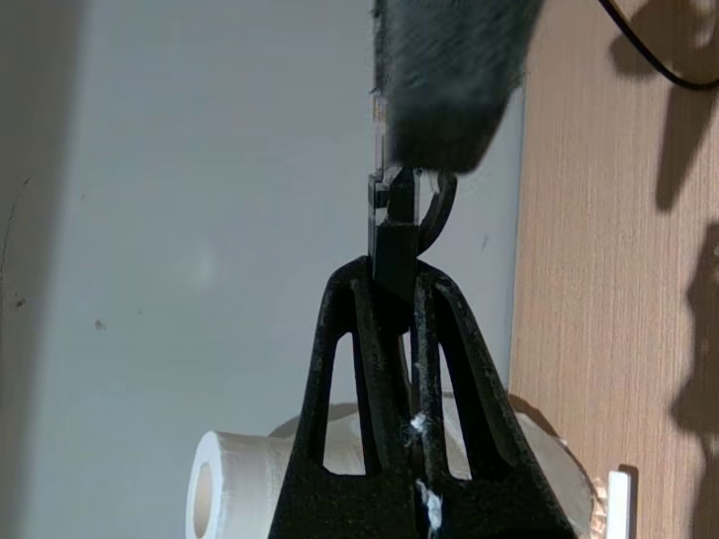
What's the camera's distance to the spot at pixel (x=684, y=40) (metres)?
Approx. 0.454 metres
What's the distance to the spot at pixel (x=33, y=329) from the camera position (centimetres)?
Approx. 36.5 centimetres
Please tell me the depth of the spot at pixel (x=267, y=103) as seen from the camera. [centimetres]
Approx. 45.7 centimetres
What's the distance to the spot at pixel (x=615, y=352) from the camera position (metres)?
Approx. 0.458 metres
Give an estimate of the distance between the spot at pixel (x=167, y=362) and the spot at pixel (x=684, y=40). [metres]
Approx. 0.411 metres
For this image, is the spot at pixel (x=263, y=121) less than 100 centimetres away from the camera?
Yes
